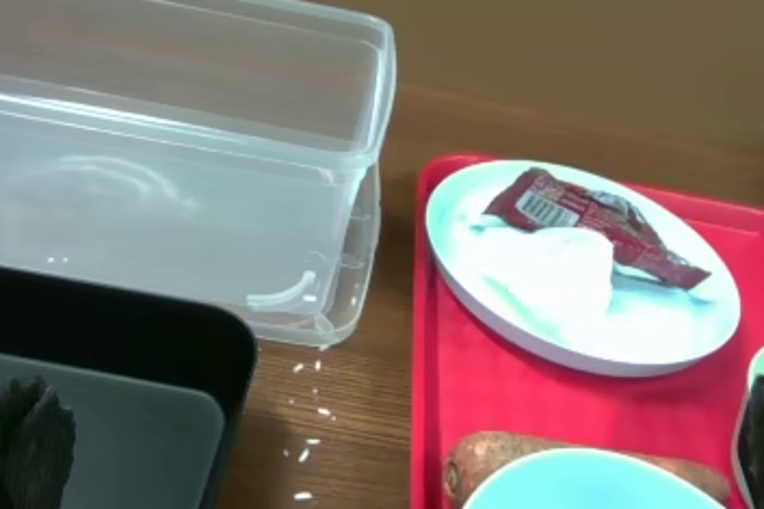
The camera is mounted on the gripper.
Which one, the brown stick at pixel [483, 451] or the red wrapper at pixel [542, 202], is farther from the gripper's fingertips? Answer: the red wrapper
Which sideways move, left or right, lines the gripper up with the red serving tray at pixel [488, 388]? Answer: right
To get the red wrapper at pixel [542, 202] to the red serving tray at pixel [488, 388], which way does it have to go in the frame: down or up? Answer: down
